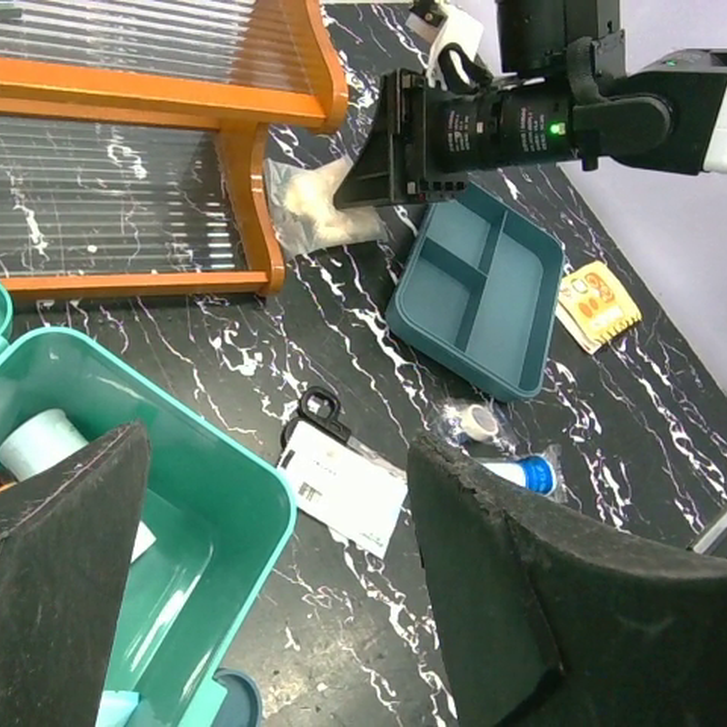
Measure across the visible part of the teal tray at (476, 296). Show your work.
Actual size ≈ 15.5 cm
Edges: (414, 248), (551, 332)
Apparent size = √((551 − 414)² + (332 − 248)²) = 161 px
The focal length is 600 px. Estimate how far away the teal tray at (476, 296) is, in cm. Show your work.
Distance from the camera = focal length × actual size ÷ apparent size = 600 × 15.5 ÷ 161 = 57.8 cm
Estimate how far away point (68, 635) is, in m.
0.10
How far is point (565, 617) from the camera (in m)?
0.07
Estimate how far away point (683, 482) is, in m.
0.58
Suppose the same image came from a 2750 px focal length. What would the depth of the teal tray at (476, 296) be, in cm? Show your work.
Distance from the camera = focal length × actual size ÷ apparent size = 2750 × 15.5 ÷ 161 = 264.8 cm
